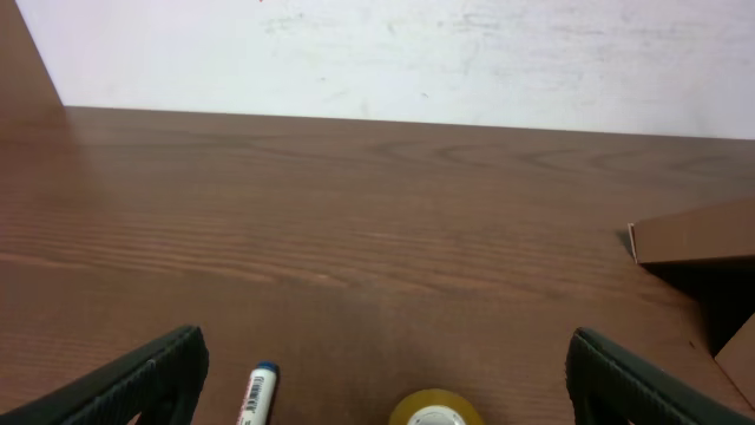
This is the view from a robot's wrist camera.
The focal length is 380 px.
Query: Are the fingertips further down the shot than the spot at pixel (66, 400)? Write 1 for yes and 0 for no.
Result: 0
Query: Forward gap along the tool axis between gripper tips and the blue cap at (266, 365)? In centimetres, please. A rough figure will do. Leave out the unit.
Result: 10
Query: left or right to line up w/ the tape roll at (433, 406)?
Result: right
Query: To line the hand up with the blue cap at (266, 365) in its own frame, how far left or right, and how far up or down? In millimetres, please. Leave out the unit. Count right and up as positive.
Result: (-71, -119)
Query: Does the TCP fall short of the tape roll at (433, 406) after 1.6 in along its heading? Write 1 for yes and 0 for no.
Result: 1
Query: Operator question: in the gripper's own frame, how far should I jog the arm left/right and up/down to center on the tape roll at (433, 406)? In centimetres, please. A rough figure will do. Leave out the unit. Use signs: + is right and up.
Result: (3, -12)
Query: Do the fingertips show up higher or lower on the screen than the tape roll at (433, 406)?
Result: higher
